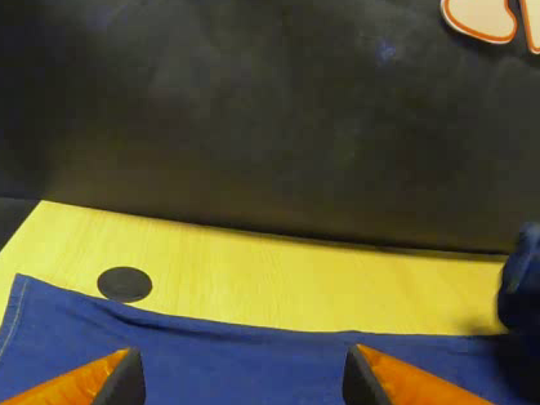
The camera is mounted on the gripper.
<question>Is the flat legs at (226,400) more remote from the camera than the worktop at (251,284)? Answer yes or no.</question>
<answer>no</answer>
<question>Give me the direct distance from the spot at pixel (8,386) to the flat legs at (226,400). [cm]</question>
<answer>Looks like 16.3 cm.</answer>
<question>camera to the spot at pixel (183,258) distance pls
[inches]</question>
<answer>Estimated at 17.3 in.</answer>
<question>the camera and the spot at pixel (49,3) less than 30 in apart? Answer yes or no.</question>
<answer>yes</answer>
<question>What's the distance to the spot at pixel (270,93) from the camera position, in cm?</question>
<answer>Close to 39.6 cm.</answer>
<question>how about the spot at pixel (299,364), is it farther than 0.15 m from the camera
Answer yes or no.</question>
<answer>yes</answer>
